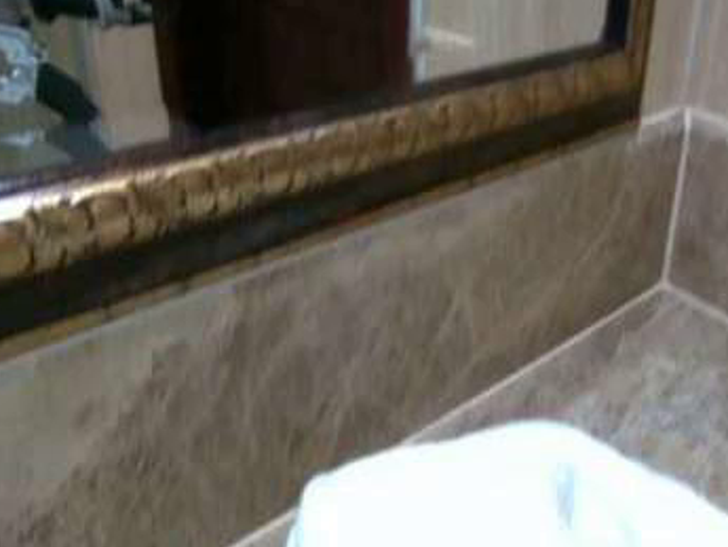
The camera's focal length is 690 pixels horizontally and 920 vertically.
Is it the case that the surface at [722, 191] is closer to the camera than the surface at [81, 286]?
no
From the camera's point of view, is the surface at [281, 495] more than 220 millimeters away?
yes
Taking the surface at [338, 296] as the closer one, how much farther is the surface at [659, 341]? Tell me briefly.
Around 143 millimeters deeper.
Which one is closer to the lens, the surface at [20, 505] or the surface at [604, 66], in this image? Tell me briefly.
It's the surface at [20, 505].
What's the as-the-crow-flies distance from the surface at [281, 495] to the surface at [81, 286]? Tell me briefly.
It comes to 152 millimeters.
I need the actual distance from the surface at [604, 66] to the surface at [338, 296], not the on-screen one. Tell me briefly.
It comes to 225 millimeters.
